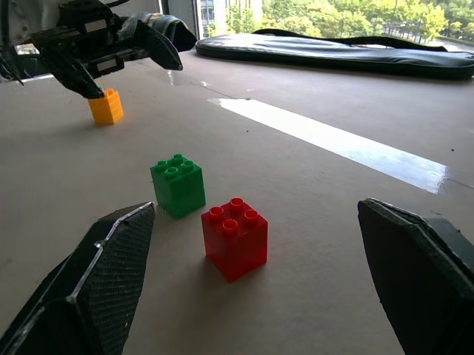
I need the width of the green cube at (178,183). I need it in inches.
1.6 in
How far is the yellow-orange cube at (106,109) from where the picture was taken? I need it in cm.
39.0 cm
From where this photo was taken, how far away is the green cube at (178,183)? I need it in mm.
224 mm
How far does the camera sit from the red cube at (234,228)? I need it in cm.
16.6 cm
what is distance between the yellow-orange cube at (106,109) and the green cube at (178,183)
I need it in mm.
230 mm
